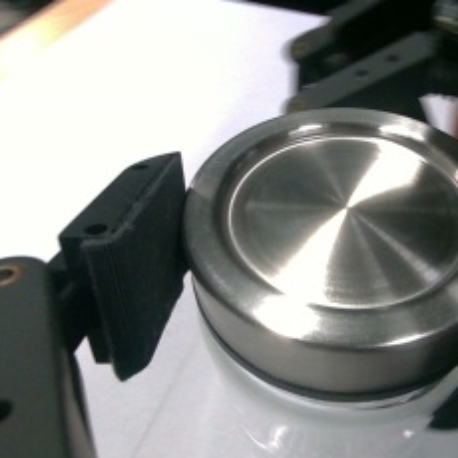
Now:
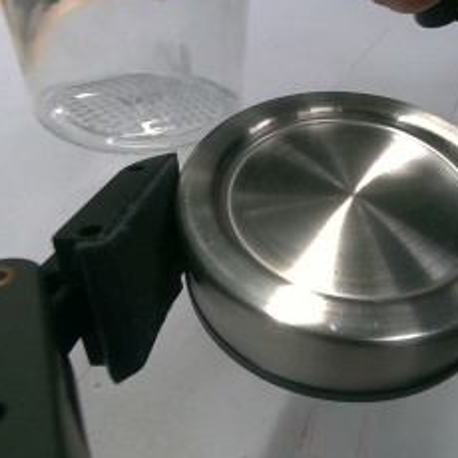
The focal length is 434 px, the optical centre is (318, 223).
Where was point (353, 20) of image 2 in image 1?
hidden
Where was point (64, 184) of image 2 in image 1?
hidden
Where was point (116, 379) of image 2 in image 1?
on the gripper
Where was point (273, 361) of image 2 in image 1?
on the gripper
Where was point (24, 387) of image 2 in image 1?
on the gripper
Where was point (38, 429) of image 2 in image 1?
on the gripper
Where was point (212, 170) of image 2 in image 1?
on the gripper
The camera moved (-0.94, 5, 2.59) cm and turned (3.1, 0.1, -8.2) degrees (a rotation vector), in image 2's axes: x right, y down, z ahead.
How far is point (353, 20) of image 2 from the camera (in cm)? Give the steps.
Same point in image 1: hidden, so can't triangulate
Depth ≈ 44.3 cm
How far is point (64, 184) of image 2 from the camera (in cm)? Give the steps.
Same point in image 1: hidden, so can't triangulate
Depth ≈ 25.2 cm
